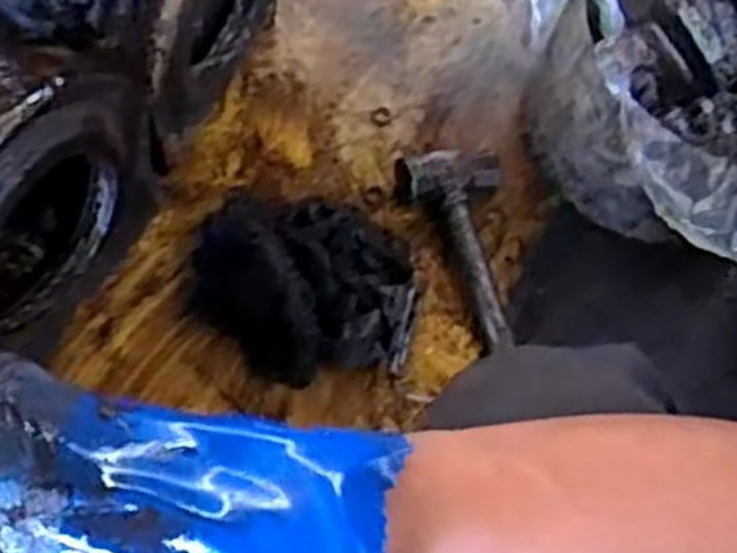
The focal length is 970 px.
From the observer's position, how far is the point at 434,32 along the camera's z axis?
107.9 cm

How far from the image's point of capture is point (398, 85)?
1.045 metres

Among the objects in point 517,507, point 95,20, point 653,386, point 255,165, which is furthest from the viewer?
point 255,165

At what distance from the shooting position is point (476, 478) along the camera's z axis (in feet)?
1.066

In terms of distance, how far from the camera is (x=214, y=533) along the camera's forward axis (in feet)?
0.913

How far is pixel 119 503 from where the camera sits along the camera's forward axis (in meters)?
0.280

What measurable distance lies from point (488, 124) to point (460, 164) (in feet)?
0.315

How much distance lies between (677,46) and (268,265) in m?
0.508

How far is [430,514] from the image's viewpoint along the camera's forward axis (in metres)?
0.316

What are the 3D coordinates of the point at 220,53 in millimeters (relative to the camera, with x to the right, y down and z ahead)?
(-144, -215, 952)

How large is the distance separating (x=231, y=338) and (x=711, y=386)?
18.88 inches

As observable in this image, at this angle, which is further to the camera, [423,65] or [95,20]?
[423,65]

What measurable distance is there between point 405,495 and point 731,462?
0.360ft

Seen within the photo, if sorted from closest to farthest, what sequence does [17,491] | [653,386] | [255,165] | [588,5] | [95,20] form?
1. [17,491]
2. [653,386]
3. [95,20]
4. [588,5]
5. [255,165]

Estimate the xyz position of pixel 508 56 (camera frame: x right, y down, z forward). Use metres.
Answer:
(0.148, -0.235, 1.084)

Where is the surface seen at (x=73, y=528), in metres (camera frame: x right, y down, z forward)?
(-0.088, 0.075, 0.279)

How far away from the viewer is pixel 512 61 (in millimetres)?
1087

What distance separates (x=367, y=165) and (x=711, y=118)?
329mm

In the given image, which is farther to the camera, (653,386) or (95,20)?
(95,20)

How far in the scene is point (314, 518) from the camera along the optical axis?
28.2cm

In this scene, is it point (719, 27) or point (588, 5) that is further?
point (719, 27)

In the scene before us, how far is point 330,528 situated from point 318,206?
2.214 ft

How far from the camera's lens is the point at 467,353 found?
3.015 ft
